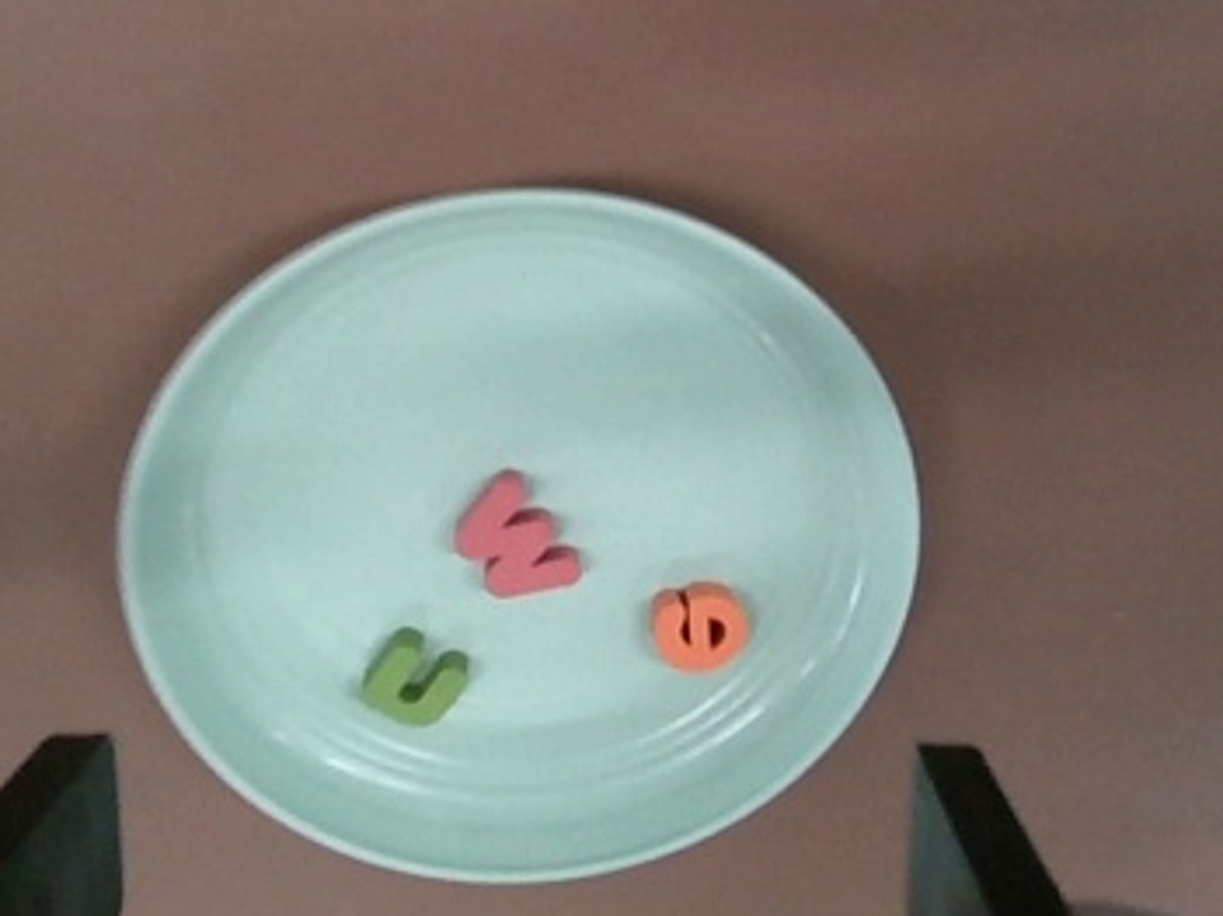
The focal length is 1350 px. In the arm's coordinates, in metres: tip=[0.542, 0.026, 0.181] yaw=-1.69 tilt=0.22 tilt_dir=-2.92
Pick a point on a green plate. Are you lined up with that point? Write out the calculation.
Green plate: pixel (594, 346)
Going straight down, the gripper lands at: (507, 295)
Error right in the picture ≈ 0.021 m
Error up in the picture ≈ -0.016 m
Picture right, in the arm's axes = (cos(yaw), sin(yaw)) = (cos(-1.69), sin(-1.69)) = (-0.119, -0.993)
Picture up, in the arm's axes = (-sin(yaw), cos(yaw)) = (0.993, -0.119)
Move = error right × picture right + error up × picture up = 0.021 × (-0.119, -0.993) + (-0.016) × (0.993, -0.119) = (-0.018, -0.019) m
Target = tip + move = (0.542, 0.026) + (-0.018, -0.019) = (0.524, 0.007) m
Length of the move = √((-0.018)² + (-0.019)²) = 0.026 m
Lined up (within 0.02 m)? 0.026 ≥ 0.02, so no
